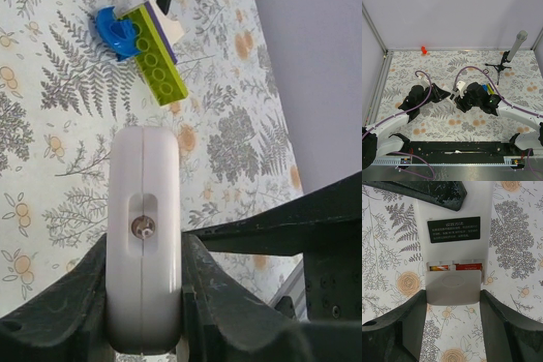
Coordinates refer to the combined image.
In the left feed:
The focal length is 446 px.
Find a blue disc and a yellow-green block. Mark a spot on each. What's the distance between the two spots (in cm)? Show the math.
Blue disc: at (115, 34), depth ≈ 39.2 cm
Yellow-green block: at (158, 64), depth ≈ 42.8 cm
Offset in the image plane ≈ 4.2 cm
Depth offset = 42.8 − 39.2 = 3.6 cm
Total distance = √(offset in the image plane² + depth offset²) = √(4.2² + 3.6²) = 5.5 cm
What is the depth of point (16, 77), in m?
0.315
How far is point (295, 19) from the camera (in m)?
0.734
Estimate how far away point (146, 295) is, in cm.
9.8
